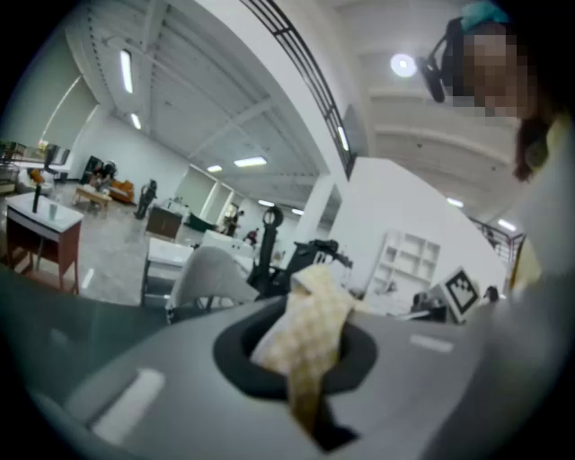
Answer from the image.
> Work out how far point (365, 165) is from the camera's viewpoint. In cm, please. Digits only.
296.1
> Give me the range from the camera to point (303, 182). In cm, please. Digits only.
313.4
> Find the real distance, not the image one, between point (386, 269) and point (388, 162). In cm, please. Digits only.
256.3
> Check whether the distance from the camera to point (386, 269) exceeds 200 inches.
no
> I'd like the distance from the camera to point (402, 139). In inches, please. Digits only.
136.8
